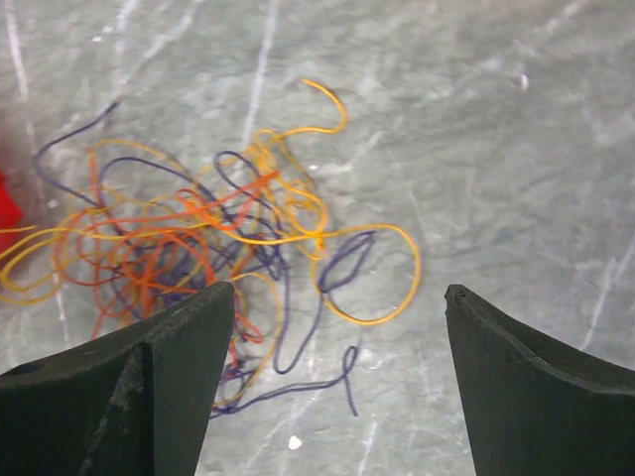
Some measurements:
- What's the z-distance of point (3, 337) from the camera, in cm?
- 36 cm.
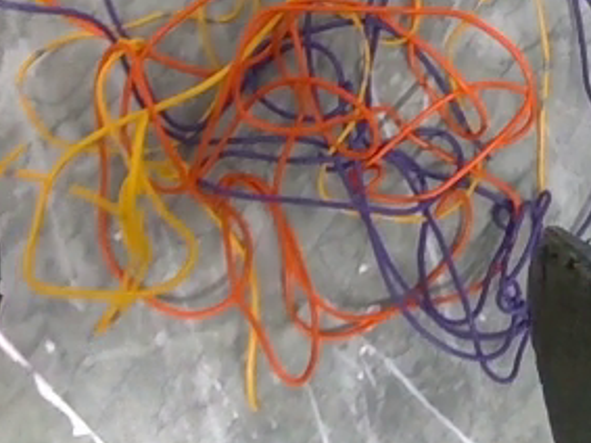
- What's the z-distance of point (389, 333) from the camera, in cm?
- 29 cm.
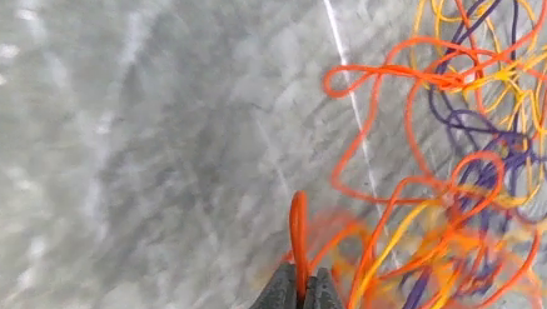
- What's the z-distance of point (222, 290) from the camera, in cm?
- 21 cm.
